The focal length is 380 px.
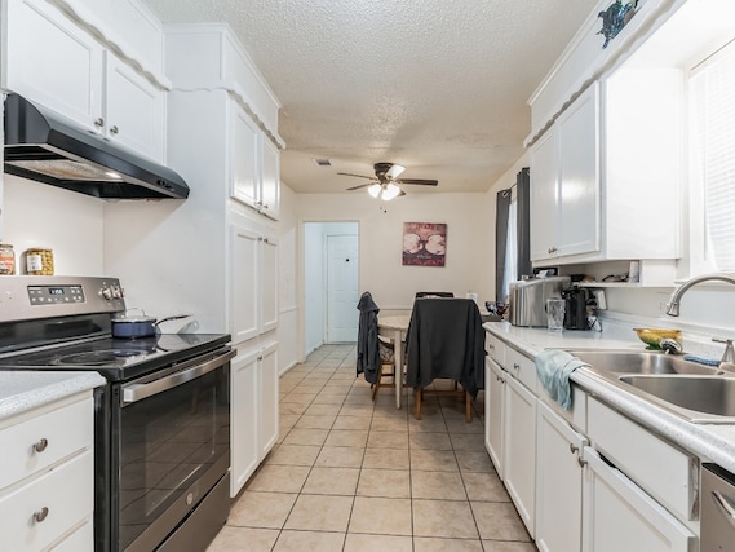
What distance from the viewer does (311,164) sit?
408cm

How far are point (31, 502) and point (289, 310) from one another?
4.08m

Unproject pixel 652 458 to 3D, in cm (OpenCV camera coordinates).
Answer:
(65, 41, 84)

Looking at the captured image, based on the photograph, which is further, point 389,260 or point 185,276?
point 389,260

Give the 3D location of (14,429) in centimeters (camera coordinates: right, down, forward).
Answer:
(-81, 35, 90)

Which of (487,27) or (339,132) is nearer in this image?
(487,27)

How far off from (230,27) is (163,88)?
1.47 feet

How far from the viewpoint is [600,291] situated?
7.13 ft

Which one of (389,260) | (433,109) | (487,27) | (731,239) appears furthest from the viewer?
(389,260)

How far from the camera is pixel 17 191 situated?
1.51 m

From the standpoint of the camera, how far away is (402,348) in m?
3.51

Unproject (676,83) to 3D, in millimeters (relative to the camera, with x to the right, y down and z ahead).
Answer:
(1313, -817, 1570)

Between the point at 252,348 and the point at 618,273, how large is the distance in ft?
6.76

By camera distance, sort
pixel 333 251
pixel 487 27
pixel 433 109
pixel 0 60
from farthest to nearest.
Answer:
pixel 333 251 → pixel 433 109 → pixel 487 27 → pixel 0 60

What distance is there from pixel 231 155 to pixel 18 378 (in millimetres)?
1259

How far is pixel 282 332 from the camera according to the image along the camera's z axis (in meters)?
4.77

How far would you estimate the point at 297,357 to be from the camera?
17.2ft

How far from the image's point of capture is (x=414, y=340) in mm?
3196

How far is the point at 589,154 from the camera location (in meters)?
1.71

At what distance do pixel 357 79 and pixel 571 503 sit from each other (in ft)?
7.83

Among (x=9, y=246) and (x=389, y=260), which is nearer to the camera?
(x=9, y=246)

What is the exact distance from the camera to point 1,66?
3.81 ft

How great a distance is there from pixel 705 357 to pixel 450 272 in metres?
3.92
